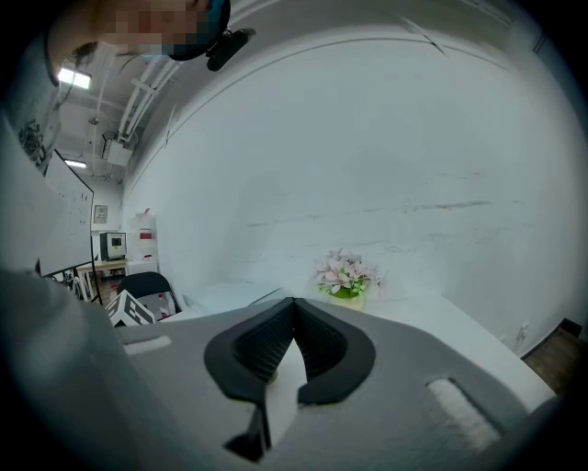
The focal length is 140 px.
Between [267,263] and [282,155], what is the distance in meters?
0.451

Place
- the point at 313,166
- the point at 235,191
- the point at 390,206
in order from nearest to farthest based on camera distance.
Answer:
the point at 390,206 < the point at 313,166 < the point at 235,191

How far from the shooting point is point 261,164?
1.856ft

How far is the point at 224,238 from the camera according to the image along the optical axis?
2.130ft

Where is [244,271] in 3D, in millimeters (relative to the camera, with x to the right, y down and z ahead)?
(-227, 176, 603)

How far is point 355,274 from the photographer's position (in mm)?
321

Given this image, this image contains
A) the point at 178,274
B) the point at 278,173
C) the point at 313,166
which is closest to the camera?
the point at 313,166

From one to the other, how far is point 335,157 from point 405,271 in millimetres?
452

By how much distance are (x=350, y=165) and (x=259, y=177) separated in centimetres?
37.1

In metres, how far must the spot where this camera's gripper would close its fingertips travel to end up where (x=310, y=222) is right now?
0.397

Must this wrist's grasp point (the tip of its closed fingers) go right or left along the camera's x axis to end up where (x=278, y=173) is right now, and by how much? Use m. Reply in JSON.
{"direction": "left", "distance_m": 0.056}

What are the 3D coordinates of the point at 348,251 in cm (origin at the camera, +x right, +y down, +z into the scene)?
(17.9, 6.0, 43.9)

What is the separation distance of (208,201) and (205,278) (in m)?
0.447

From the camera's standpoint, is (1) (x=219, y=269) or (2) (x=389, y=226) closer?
(2) (x=389, y=226)

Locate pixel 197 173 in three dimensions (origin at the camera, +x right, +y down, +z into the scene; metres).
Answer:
(-0.619, -0.385, 0.747)

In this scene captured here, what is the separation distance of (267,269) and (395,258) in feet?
1.541

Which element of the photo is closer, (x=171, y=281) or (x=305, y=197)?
(x=305, y=197)

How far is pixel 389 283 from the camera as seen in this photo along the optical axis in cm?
38.7

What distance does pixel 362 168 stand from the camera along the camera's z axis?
1.370ft

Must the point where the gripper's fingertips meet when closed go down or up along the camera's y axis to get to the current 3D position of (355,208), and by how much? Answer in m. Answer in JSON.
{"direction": "up", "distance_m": 0.135}

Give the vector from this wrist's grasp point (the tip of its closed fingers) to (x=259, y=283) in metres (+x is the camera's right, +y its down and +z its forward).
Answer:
(-0.144, 0.165, 0.465)

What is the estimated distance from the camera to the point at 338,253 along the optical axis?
43.9 centimetres

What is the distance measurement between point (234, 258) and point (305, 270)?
0.349m

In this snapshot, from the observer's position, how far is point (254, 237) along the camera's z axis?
1.900 ft

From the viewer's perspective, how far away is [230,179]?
25.04 inches

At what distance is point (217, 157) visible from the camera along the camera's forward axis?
0.677 meters
